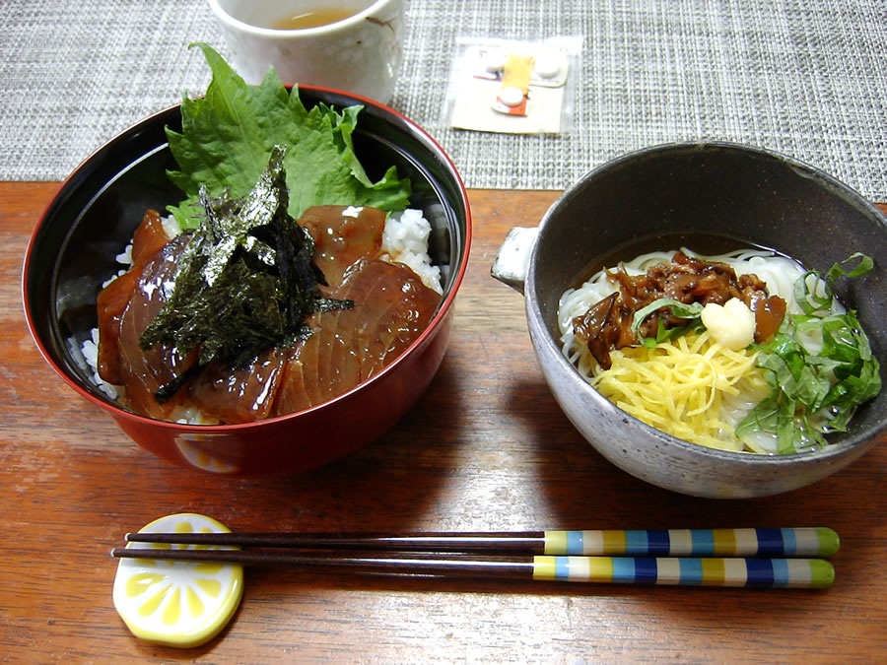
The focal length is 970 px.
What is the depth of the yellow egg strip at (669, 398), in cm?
31.1
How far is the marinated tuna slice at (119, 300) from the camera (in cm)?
33.2
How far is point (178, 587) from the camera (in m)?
0.305
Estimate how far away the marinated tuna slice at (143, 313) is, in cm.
32.4
